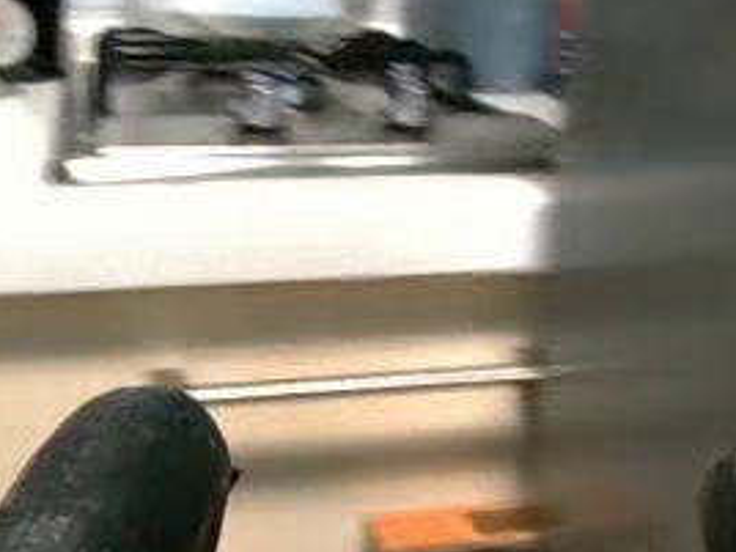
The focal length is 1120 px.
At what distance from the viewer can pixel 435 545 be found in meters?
0.532

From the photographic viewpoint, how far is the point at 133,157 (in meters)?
0.525

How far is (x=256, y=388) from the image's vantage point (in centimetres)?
51.2

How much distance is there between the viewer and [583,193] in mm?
464

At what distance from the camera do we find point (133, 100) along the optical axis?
2.294ft

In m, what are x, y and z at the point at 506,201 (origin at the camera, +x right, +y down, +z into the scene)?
(0.063, -0.034, 0.520)

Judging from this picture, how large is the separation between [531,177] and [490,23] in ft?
1.266

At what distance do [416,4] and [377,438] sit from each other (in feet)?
1.679

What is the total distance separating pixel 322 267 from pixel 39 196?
0.427 ft

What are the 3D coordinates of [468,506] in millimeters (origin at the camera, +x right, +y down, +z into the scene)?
(50, 120, 566)

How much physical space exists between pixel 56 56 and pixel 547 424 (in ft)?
1.922

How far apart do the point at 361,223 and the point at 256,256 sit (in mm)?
49

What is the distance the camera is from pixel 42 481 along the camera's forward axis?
0.248ft

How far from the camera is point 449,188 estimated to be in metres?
0.534

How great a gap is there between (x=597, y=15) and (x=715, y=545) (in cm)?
37.3

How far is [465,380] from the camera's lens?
0.541 meters

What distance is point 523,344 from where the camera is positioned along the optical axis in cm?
55.0

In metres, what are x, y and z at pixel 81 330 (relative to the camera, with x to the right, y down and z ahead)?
(-0.129, 0.025, 0.494)
